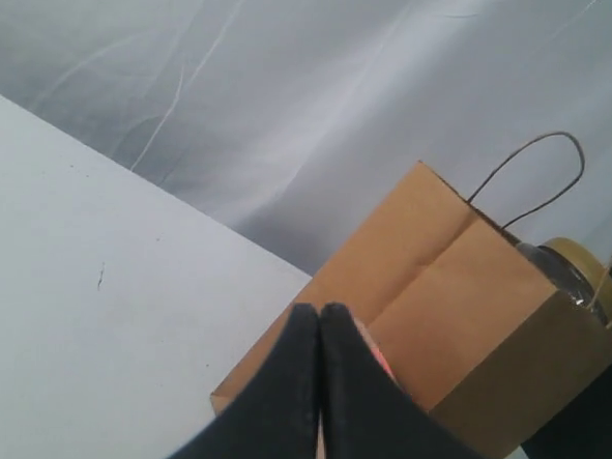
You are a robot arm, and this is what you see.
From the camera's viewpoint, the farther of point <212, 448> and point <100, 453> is point <100, 453>.
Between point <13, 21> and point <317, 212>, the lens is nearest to point <13, 21>.
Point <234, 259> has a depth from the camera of 0.725 m.
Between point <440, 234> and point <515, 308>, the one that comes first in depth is point <515, 308>.
